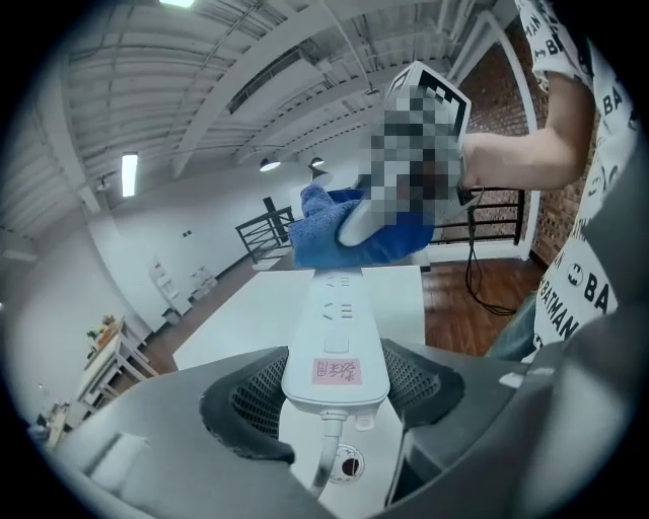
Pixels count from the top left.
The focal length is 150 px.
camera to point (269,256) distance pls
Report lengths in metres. Approx. 2.899 m
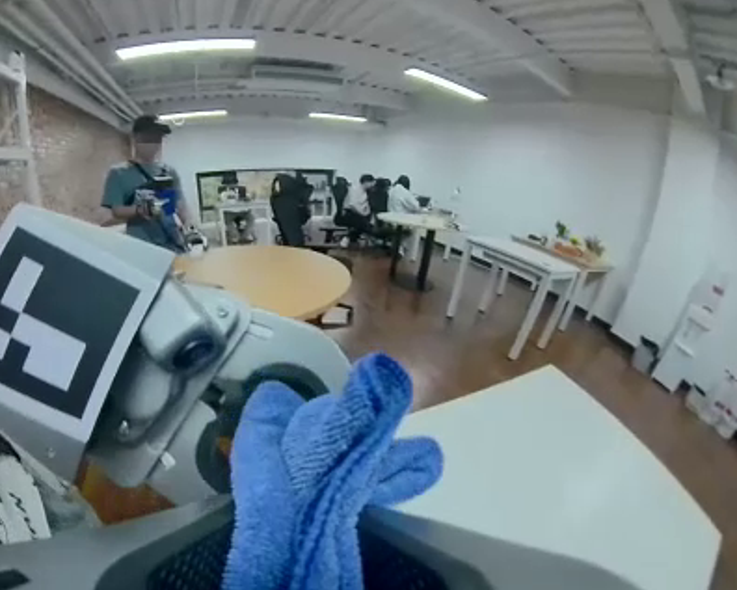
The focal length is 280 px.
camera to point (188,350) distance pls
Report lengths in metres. Approx. 0.084 m
